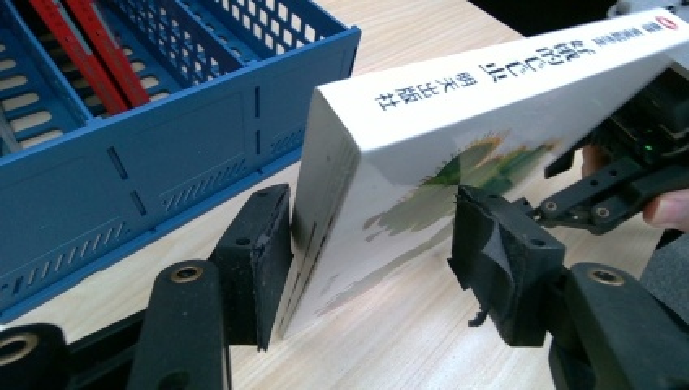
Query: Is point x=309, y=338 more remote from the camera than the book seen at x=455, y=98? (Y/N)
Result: Y.
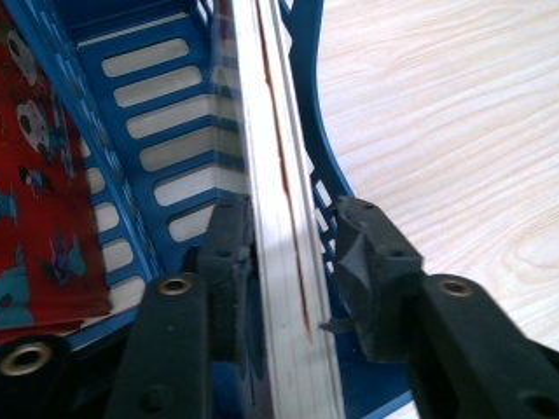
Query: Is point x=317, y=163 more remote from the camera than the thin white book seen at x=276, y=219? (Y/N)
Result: Y.
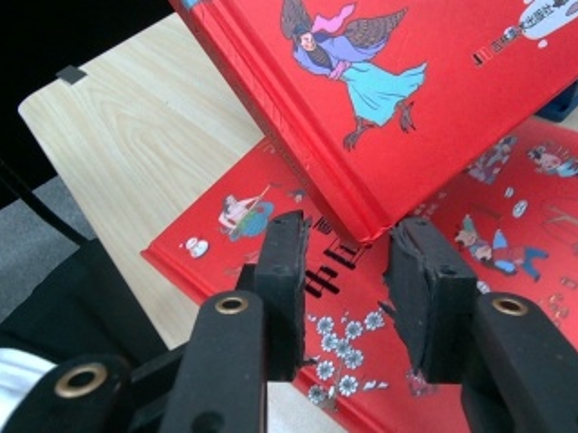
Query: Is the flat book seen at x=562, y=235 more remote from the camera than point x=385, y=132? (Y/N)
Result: Y.
